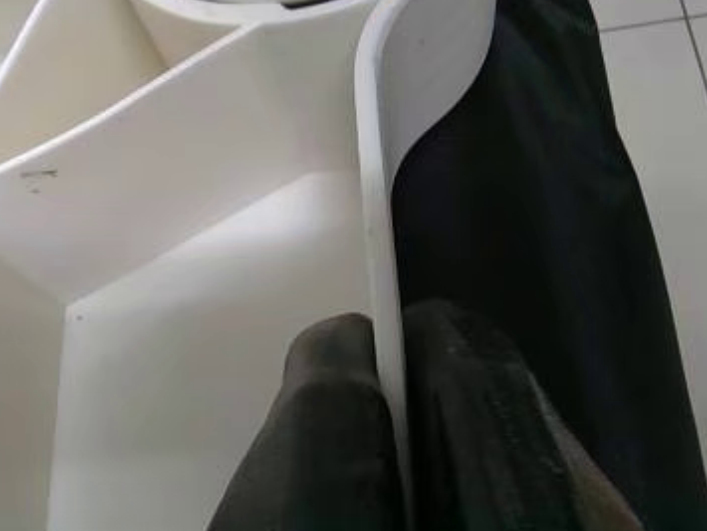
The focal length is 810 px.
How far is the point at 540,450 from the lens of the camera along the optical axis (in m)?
0.07

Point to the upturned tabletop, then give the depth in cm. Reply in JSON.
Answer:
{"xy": [377, 170], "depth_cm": 10.1}

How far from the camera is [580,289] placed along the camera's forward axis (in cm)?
13.0

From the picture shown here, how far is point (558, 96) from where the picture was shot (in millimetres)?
144

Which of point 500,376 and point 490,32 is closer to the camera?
point 500,376

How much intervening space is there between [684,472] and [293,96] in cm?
8.1

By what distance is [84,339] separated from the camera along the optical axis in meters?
0.15

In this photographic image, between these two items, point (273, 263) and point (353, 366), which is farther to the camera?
point (273, 263)

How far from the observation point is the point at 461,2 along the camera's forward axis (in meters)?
0.11

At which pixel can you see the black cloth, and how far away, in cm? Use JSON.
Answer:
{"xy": [550, 211], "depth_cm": 13.4}

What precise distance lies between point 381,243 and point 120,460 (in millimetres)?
69

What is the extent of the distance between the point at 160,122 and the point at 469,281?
2.09 inches

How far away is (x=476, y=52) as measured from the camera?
0.428 ft

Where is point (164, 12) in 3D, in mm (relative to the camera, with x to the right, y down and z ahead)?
(-26, -35, 114)

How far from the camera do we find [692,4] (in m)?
0.92

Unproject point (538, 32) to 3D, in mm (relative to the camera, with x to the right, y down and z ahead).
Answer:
(33, -41, 149)

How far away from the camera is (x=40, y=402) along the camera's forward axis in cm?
13.8
